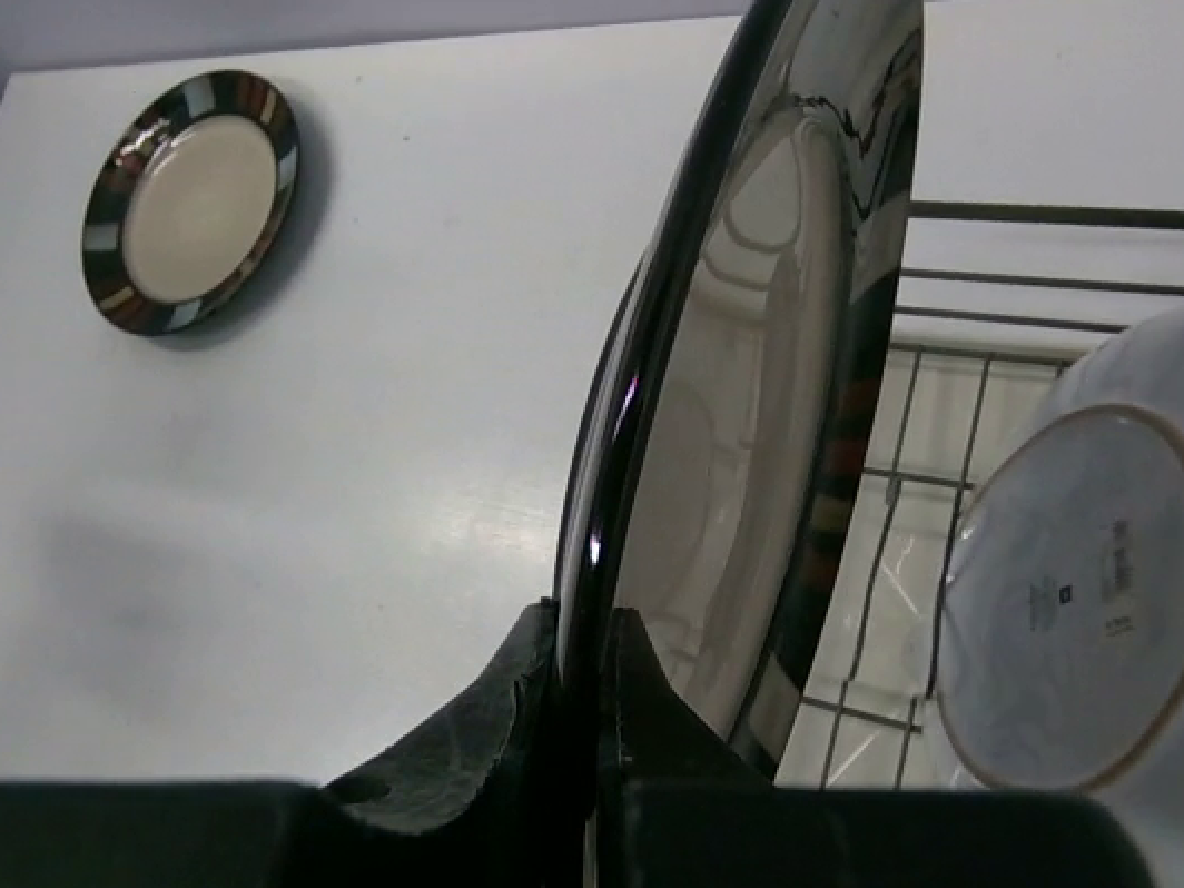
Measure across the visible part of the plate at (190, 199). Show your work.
Physical size ≈ 22.2 cm
Edges: (125, 330), (254, 73)
Size in pixels = √((254 - 125)² + (330 - 73)²) = 288 px
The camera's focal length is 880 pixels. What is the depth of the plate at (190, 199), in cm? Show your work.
Distance from the camera = focal length × physical size / size in pixels = 880 × 22.2 / 288 = 67.8 cm
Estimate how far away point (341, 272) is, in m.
0.625
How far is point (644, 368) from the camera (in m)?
0.107
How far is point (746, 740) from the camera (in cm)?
23.4
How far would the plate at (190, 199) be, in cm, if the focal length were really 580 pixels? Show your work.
Distance from the camera = focal length × physical size / size in pixels = 580 × 22.2 / 288 = 44.7 cm
